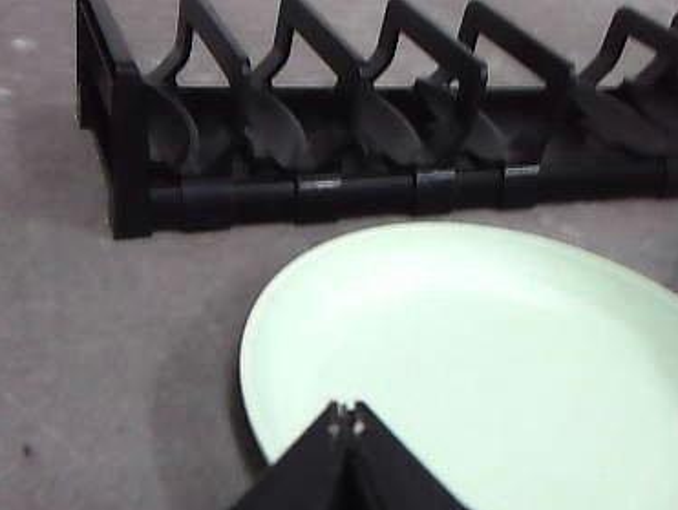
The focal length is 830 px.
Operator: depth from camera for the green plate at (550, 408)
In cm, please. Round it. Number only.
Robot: 31
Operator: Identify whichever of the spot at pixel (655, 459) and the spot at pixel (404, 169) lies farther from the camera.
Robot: spot at pixel (404, 169)
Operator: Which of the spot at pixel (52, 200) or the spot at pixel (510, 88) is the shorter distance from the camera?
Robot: spot at pixel (52, 200)
